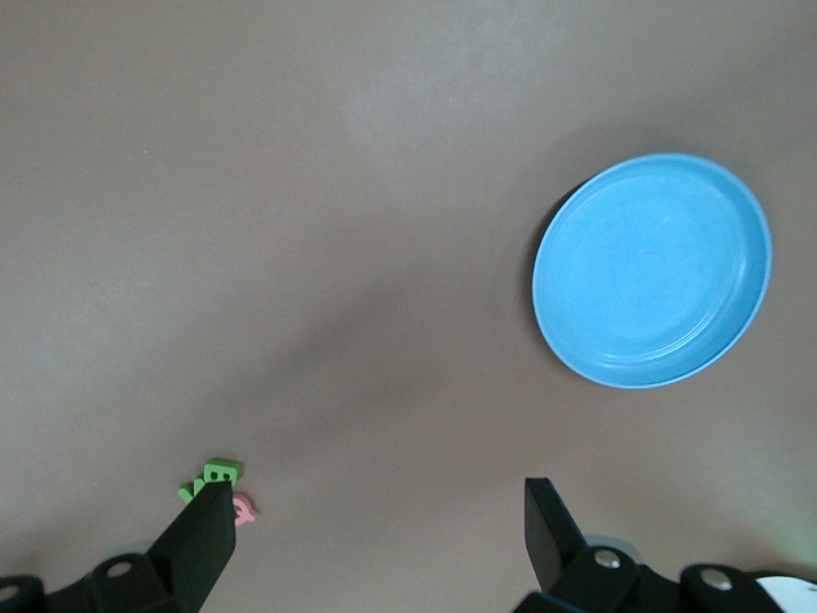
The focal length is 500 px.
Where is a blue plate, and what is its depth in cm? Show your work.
Position in the image: (654, 264)
Edges: (562, 360), (741, 181)
Span in pixels = sqrt((741 - 562)**2 + (360 - 181)**2) = 253 px
Real span ~ 19.8 cm
Depth = focal length * real span / span in pixels = 500 * 19.8 / 253 = 39.1 cm
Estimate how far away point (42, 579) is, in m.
0.50
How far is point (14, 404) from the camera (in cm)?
45.0
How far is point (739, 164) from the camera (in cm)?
39.9
